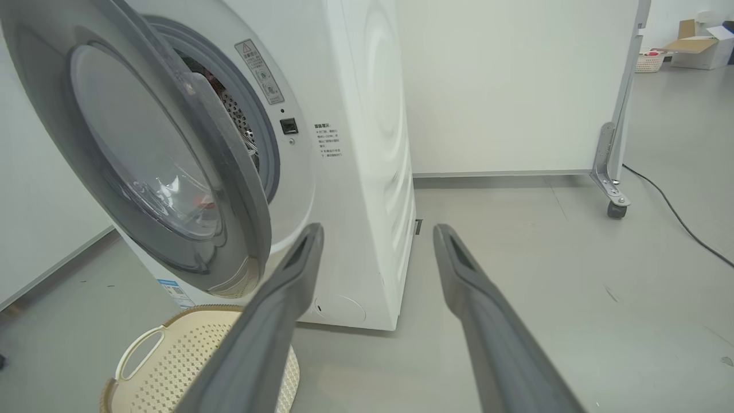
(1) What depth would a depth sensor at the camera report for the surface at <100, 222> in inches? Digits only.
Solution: 40.9
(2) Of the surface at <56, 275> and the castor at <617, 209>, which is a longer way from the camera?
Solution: surface at <56, 275>
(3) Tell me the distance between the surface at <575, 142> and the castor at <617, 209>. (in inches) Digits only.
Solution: 8.4
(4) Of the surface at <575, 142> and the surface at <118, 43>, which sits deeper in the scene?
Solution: surface at <575, 142>
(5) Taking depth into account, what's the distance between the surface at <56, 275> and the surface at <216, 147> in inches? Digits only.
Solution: 50.6
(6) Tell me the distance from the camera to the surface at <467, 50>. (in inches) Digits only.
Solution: 28.3
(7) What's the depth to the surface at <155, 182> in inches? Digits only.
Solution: 19.8
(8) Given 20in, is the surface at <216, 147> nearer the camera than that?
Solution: yep
